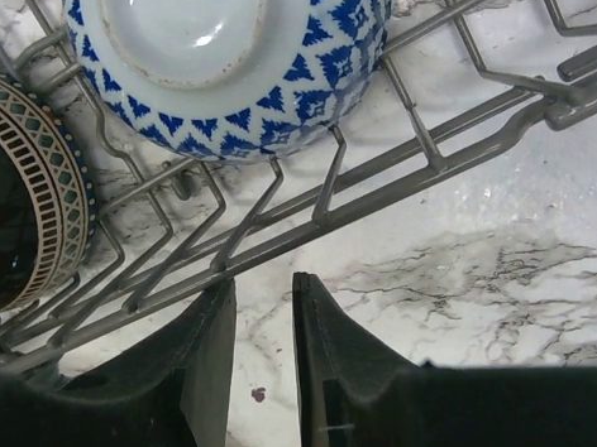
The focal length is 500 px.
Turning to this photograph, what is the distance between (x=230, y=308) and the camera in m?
0.14

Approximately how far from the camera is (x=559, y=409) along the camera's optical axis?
0.03 metres

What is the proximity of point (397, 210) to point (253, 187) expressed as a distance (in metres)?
0.06

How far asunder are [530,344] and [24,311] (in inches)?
10.09

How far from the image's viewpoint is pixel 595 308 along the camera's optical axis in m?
0.22

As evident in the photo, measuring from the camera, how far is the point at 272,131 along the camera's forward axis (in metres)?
0.15

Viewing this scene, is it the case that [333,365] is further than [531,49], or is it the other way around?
[531,49]

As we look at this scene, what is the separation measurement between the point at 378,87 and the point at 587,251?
0.11 meters

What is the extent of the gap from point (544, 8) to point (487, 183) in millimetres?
68

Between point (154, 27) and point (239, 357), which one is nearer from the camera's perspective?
point (154, 27)

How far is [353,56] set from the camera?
0.14 meters

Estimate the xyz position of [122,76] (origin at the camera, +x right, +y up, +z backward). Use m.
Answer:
(-0.054, 0.045, -0.151)

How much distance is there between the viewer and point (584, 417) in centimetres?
3.2

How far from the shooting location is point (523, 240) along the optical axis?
21.3 cm

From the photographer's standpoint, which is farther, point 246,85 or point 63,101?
point 63,101

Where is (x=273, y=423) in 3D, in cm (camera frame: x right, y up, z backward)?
(-1.3, -10.7, -26.4)

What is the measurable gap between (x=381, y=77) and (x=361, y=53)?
59mm

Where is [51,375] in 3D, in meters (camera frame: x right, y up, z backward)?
(-0.087, -0.054, -0.172)

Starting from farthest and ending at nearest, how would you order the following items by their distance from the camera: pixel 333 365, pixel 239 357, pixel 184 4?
pixel 239 357 > pixel 184 4 > pixel 333 365

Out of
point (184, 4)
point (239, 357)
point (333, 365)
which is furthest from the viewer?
point (239, 357)

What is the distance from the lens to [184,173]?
22.2 centimetres

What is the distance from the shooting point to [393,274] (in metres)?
0.23

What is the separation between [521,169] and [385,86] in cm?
6.5
